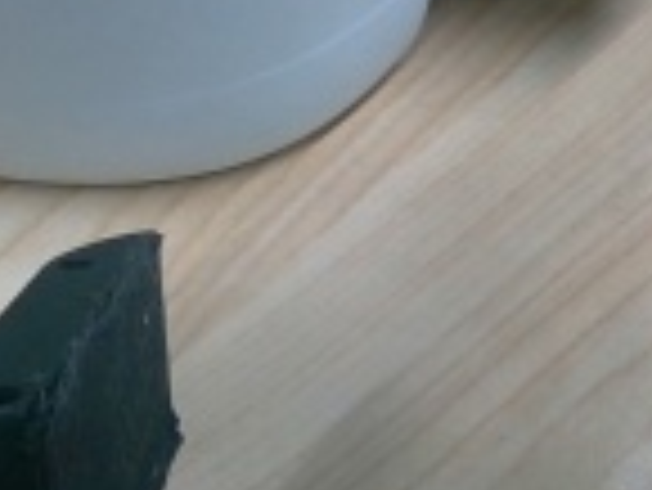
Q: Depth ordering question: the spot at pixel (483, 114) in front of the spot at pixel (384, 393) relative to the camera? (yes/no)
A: No
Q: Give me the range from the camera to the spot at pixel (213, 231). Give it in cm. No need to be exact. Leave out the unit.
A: 14
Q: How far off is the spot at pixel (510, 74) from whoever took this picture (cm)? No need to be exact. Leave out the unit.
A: 15
